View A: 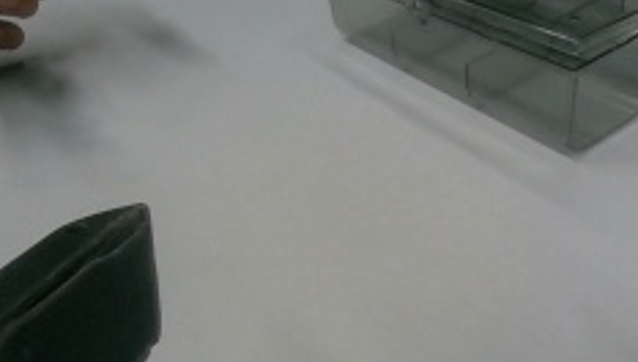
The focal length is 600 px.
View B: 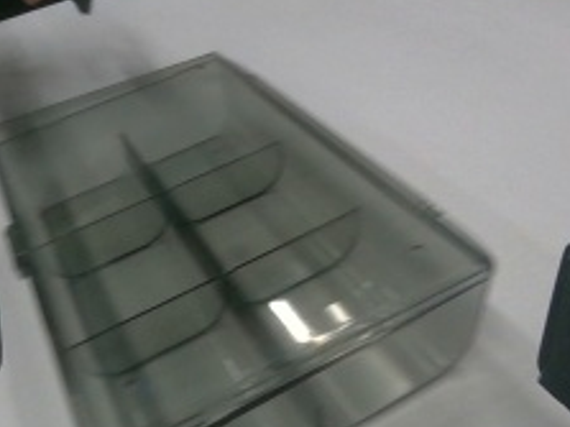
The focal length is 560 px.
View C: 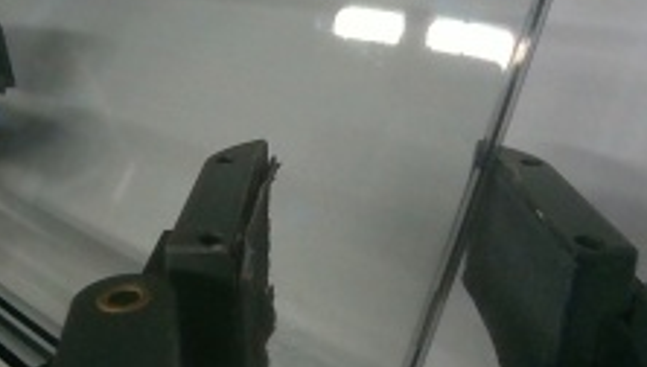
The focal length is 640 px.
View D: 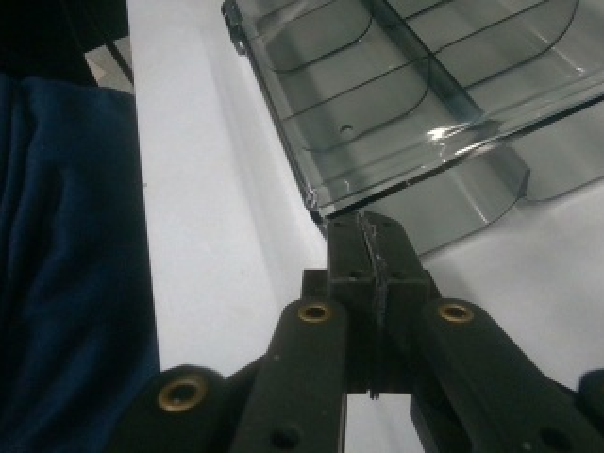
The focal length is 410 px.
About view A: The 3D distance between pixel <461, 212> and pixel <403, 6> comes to 5 inches.
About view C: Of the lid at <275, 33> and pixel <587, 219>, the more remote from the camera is the lid at <275, 33>.
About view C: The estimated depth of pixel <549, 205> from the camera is 3 inches.
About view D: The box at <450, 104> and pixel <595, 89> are 3 inches apart.
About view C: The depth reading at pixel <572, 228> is 3 inches.
